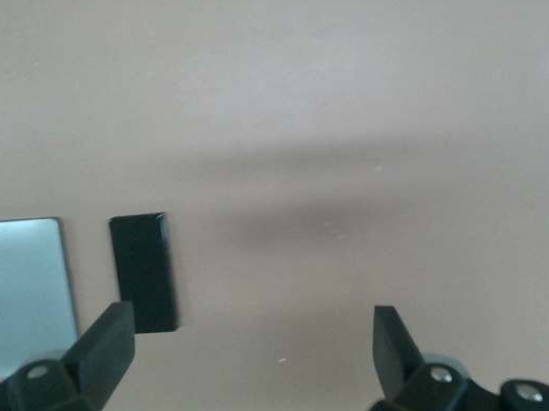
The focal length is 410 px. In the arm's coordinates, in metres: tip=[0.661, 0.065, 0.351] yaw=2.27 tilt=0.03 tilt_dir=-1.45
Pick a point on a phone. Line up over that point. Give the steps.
Phone: at (140, 242)
Spot straight below the gripper: (281, 186)
Offset right in the picture: about -0.184 m
Offset up in the picture: about -0.073 m
Picture right, in the arm's axes = (cos(yaw), sin(yaw)) = (cos(2.27), sin(2.27)) = (-0.644, 0.765)
Picture up, in the arm's axes = (-sin(yaw), cos(yaw)) = (-0.765, -0.644)
Move = offset right * picture right + offset up * picture up = -0.184 * (-0.644, 0.765) + (-0.073) * (-0.765, -0.644) = (0.174, -0.094) m
New position = tip + move = (0.661, 0.065) + (0.174, -0.094) = (0.835, -0.029) m
Length of the move = sqrt(0.174^2 + (-0.094)^2) = 0.198 m
Lined up already (within 0.02 m)? 0.198 >= 0.02, so no
